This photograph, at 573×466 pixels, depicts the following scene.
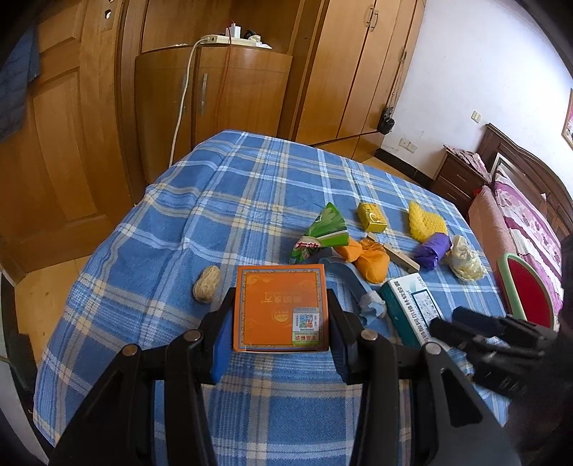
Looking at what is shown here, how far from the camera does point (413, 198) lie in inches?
14.44

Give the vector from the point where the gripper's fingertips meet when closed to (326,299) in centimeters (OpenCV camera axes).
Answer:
(2.0, -0.6, -3.1)

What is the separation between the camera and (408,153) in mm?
1855

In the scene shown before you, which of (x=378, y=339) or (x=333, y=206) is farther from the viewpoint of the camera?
(x=333, y=206)

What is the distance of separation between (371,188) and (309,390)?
32.0cm

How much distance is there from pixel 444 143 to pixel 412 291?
218.5 centimetres

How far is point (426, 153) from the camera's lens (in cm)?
172.9

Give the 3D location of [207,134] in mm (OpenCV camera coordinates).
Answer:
(-267, -360, 683)

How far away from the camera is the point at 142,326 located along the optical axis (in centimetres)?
12.2

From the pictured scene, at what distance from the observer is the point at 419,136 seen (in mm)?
1688

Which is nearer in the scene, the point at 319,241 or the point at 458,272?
the point at 319,241

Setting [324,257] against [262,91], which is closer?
[324,257]

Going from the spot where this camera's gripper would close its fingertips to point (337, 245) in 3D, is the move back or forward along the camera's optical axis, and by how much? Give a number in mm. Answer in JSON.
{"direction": "forward", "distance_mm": 40}

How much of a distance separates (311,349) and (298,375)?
0.063 m

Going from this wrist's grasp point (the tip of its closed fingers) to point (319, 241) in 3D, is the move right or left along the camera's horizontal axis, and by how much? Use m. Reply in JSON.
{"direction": "right", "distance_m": 0.029}

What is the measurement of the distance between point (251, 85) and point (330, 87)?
380mm

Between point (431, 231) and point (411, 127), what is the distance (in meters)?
2.061

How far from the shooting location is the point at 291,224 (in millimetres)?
239

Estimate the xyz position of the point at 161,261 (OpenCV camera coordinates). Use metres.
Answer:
(-0.101, 0.020, 0.163)

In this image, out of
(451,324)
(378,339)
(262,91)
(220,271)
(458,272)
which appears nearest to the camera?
(378,339)

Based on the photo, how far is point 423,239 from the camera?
0.266m

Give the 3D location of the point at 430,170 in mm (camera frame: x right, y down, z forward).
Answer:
(1467, -667, 1782)

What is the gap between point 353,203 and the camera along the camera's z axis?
0.973ft

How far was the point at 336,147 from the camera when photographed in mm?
1209

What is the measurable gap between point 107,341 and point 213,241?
132 mm

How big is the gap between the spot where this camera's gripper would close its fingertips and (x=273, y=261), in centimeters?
7.1

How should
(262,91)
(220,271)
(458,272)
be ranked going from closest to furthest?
(220,271) < (458,272) < (262,91)
